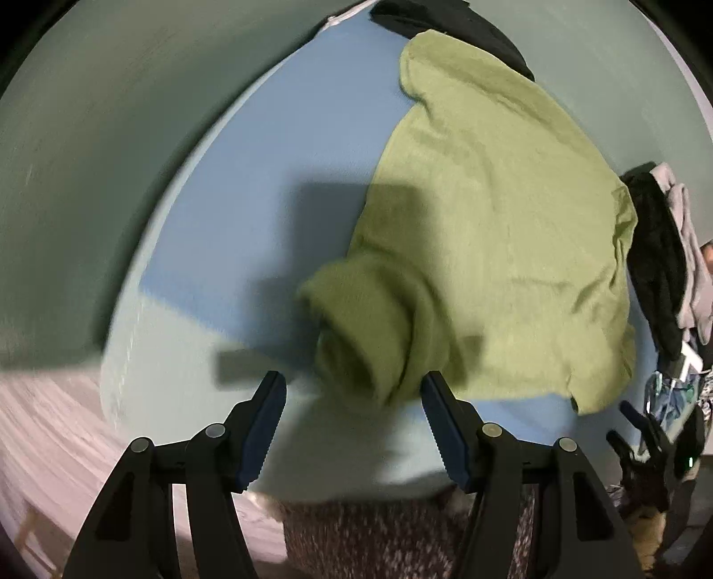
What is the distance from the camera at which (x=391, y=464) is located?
16.3 cm

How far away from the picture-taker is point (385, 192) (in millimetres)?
184

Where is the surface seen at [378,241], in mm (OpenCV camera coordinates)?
(16, -37, 172)

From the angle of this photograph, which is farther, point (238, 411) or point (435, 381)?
point (435, 381)

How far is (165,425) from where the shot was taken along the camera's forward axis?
130 mm

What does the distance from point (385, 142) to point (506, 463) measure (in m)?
0.227

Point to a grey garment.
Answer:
(686, 250)

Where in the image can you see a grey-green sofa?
(89,156)

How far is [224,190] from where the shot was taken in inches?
6.44

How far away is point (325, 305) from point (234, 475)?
0.302 ft

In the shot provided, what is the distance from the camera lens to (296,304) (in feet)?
0.544

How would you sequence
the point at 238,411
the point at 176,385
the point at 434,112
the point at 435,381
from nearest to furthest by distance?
the point at 238,411 < the point at 435,381 < the point at 176,385 < the point at 434,112

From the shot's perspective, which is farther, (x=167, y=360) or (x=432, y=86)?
(x=432, y=86)

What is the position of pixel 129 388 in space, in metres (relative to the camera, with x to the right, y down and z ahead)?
(-0.144, 0.057, 0.126)

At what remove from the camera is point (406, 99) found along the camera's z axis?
216 mm

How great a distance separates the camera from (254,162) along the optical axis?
6.77 inches

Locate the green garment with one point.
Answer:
[490, 214]

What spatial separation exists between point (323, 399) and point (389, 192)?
146mm

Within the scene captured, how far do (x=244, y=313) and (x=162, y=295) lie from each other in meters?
0.058

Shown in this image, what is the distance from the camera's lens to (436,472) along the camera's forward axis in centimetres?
17.0
